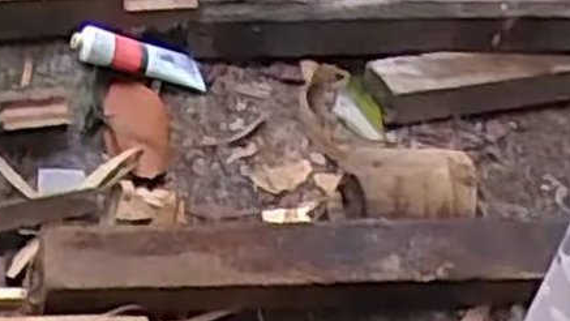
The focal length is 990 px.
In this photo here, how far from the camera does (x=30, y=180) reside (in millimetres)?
832

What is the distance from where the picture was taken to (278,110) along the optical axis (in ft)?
3.195

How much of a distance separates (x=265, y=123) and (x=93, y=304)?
303 mm

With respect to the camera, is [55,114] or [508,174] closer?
[55,114]

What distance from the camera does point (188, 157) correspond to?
2.955 ft

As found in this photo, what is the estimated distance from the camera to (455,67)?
1000mm

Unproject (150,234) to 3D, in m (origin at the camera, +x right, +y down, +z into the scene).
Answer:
(-0.101, 0.055, 0.741)

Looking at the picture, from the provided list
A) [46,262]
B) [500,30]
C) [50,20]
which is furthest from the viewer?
[500,30]

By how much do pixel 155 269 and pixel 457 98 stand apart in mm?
402

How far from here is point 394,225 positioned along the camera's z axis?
2.673 ft

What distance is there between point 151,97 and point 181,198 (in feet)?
0.366

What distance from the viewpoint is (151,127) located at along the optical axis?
903 millimetres

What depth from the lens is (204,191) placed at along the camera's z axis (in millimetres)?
894

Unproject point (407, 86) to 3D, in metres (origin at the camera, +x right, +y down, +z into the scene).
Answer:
(0.119, -0.072, 0.983)

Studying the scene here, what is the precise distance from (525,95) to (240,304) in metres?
0.419

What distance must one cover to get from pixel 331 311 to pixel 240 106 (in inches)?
10.04

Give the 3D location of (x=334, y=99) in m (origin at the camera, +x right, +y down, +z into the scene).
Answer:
(0.049, -0.060, 0.994)

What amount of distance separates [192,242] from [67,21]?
0.281 meters

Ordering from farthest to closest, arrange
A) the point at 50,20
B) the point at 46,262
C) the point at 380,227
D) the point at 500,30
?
the point at 500,30 → the point at 50,20 → the point at 380,227 → the point at 46,262

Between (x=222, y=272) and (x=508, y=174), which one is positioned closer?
(x=222, y=272)

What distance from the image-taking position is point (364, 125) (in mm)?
984

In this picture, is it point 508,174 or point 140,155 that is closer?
point 140,155

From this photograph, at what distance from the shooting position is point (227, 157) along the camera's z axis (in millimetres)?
918
